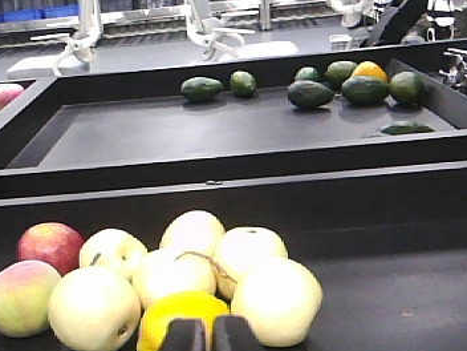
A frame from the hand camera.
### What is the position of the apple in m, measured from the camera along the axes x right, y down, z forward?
[-0.097, 0.094, 0.599]

